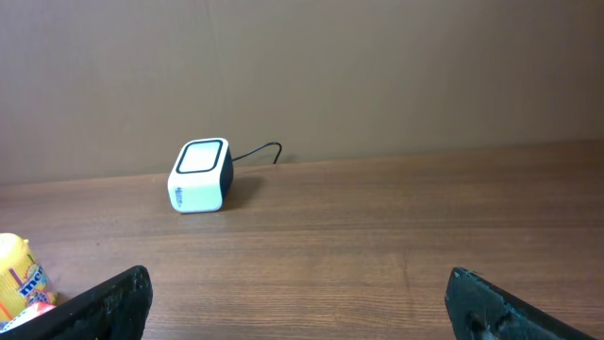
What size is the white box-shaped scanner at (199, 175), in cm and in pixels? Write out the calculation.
Real size: about 10.1 cm
Endpoints: (170, 175), (232, 175)
Apparent size = 232 - 170 = 62 px
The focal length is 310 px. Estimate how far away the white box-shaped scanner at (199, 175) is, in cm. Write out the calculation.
Depth = focal length * real size / apparent size = 310 * 10.1 / 62 = 50.5 cm
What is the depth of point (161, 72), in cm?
60.6
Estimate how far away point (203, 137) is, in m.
0.657
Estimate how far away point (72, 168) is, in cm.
72.0
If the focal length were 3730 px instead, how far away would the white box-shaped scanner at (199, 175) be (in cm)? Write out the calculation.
Depth = focal length * real size / apparent size = 3730 * 10.1 / 62 = 607.6 cm
